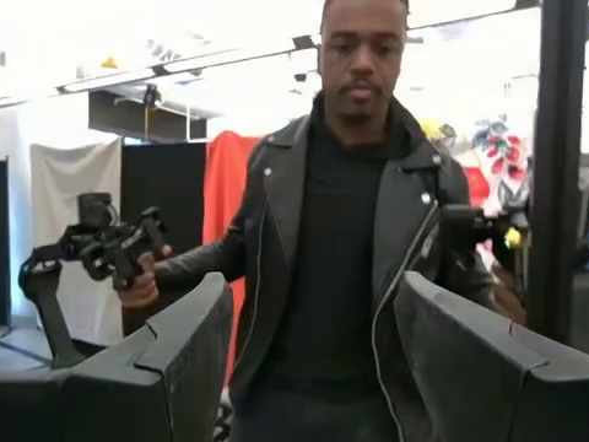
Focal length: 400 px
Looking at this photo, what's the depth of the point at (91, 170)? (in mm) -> Close to 2825 millimetres.
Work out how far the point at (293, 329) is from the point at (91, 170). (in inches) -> It comes to 105.7 inches.
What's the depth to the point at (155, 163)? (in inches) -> About 106.4 inches from the camera.
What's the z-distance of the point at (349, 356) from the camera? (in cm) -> 63.7 centimetres or so.
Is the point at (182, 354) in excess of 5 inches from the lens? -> no
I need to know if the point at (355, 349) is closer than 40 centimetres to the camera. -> no
